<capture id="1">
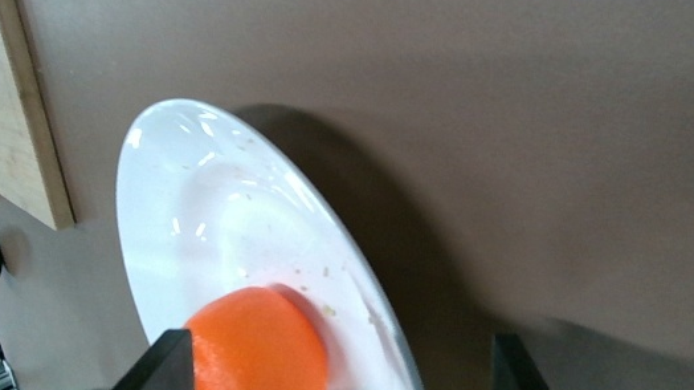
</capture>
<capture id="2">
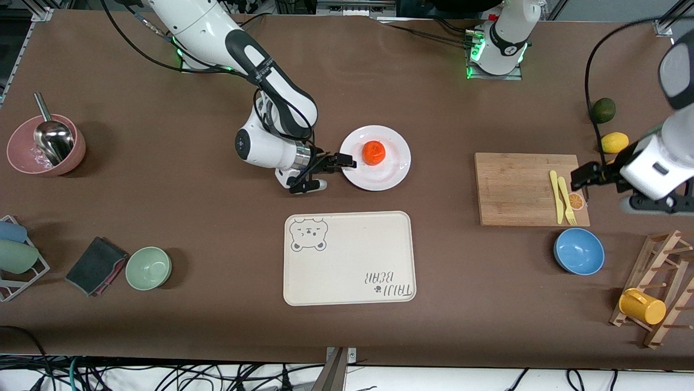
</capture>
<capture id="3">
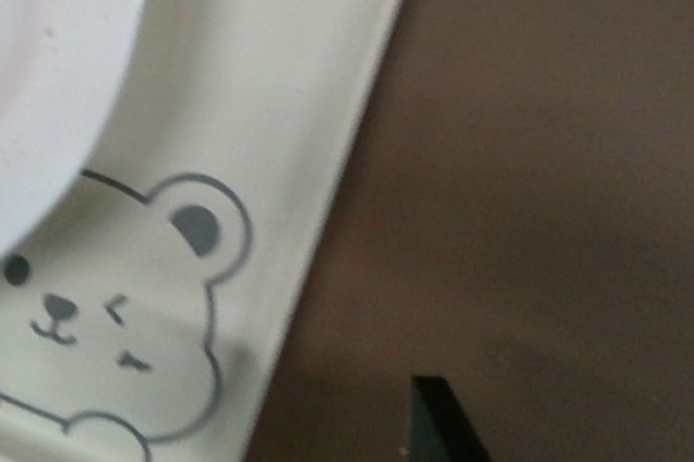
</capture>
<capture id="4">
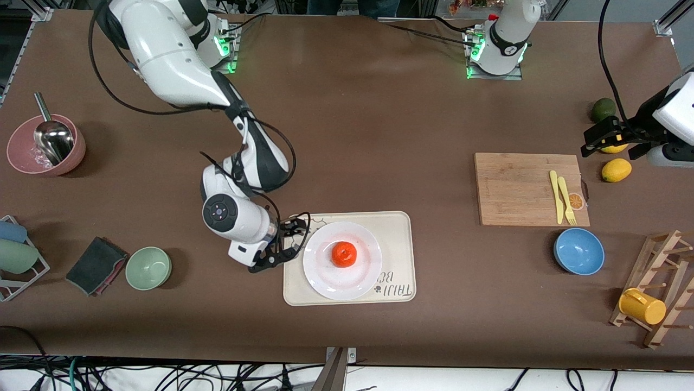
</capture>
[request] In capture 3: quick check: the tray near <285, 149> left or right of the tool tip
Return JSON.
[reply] {"value": "right"}
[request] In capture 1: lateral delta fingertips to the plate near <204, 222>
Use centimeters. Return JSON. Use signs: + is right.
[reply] {"right_cm": -7.4}
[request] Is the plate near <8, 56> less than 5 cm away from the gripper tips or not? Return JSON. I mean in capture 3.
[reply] {"value": false}
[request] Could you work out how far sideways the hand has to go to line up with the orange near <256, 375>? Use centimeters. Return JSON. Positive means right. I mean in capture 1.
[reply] {"right_cm": -3.6}
